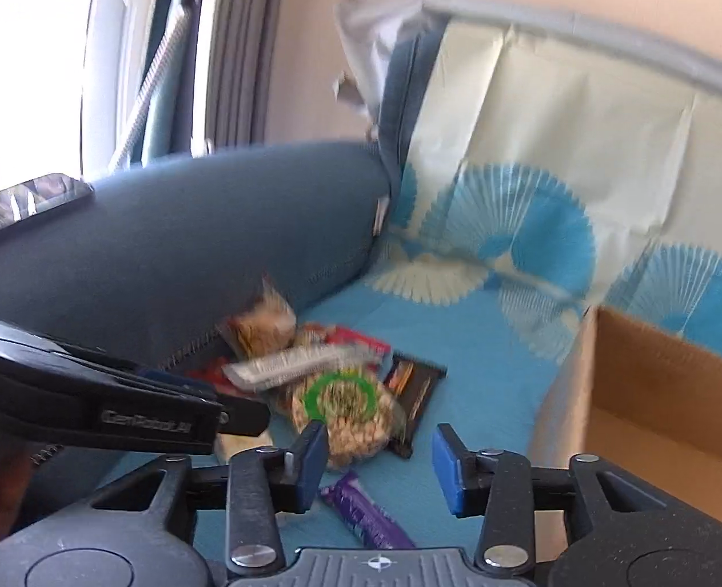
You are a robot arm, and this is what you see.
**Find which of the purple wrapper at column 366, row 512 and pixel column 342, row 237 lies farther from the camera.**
pixel column 342, row 237

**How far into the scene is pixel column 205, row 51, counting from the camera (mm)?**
684

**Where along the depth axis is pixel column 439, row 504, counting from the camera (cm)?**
30.2

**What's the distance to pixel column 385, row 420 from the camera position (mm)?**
326

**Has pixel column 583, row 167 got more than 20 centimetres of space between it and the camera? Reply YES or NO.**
YES.

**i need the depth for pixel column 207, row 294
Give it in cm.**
36.3

